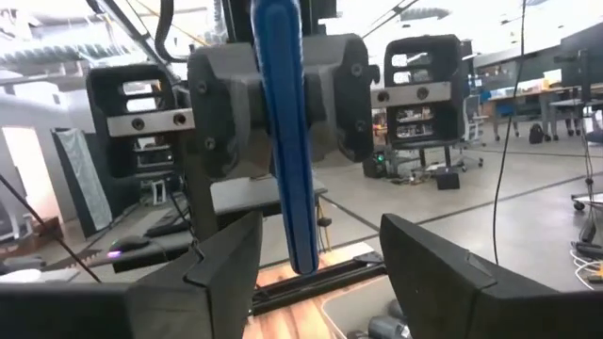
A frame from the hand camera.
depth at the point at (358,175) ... 5.75 m
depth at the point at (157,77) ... 0.16 m
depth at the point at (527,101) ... 5.53 m
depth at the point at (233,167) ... 0.14 m
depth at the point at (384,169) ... 5.18 m
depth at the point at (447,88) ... 0.16 m
